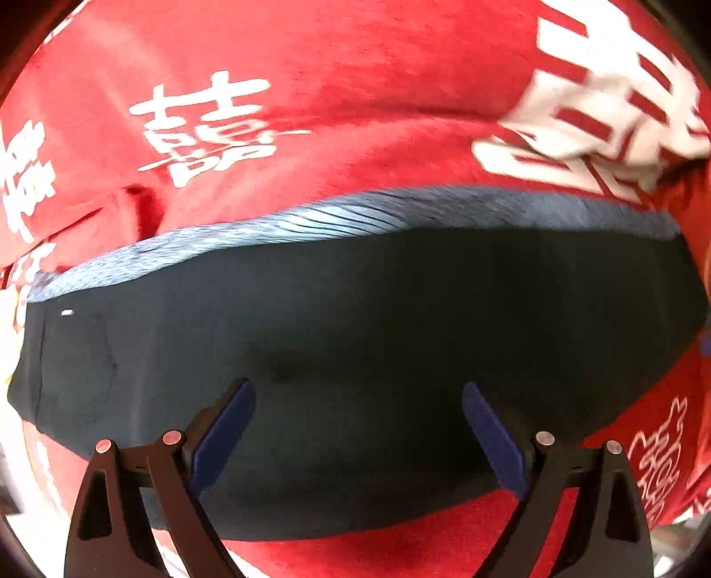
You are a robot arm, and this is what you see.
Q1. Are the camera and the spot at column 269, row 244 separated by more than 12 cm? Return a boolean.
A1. true

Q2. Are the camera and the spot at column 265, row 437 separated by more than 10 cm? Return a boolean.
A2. true

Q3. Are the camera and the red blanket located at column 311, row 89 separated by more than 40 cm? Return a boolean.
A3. false

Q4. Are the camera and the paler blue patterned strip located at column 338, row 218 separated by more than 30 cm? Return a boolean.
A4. false

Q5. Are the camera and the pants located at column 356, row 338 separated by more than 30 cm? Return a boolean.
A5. false

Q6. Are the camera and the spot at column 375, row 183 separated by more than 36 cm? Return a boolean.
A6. false

